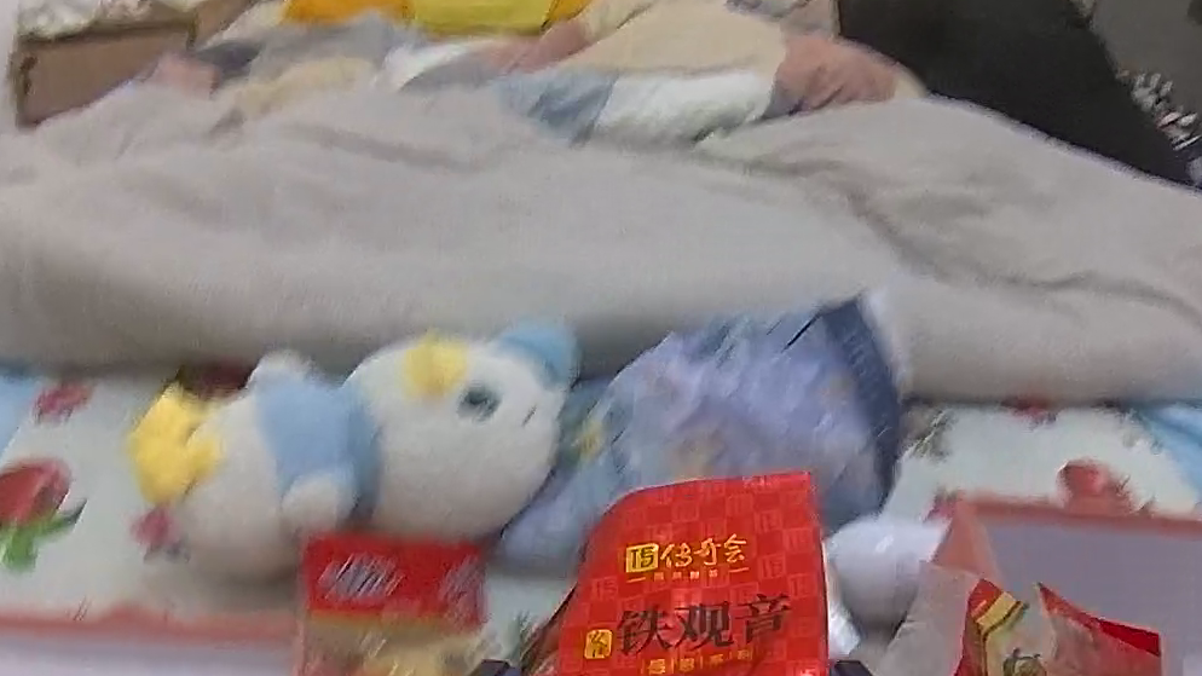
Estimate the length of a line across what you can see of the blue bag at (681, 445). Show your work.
Actual span ≈ 20.6 cm
Edge pixels: (554, 468), (903, 406)
Span in the image = √((903 − 554)² + (468 − 406)²) = 354 px
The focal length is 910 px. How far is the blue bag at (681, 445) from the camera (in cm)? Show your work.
Distance from the camera = focal length × actual span / span in the image = 910 × 20.6 / 354 = 53.0 cm
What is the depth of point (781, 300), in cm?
64.0
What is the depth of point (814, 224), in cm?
79.3
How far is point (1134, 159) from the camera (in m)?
1.067
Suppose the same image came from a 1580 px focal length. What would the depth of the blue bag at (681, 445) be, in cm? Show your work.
Distance from the camera = focal length × actual span / span in the image = 1580 × 20.6 / 354 = 91.9 cm
